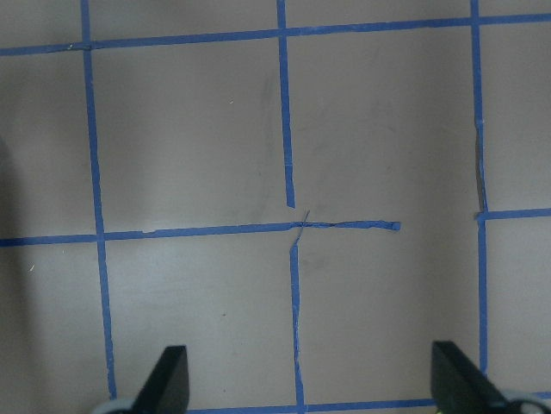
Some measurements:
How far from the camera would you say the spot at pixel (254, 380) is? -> 52.0 centimetres
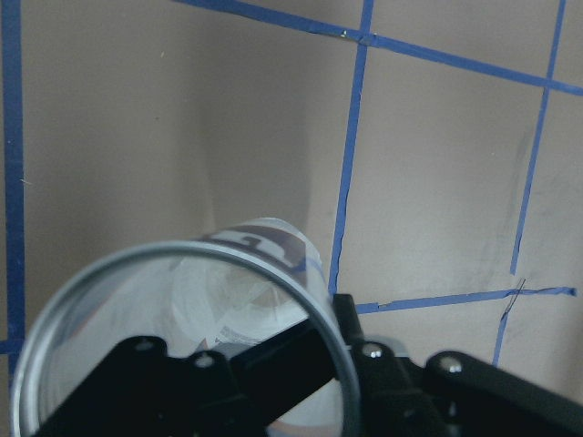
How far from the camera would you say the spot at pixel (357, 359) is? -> 11.3 centimetres
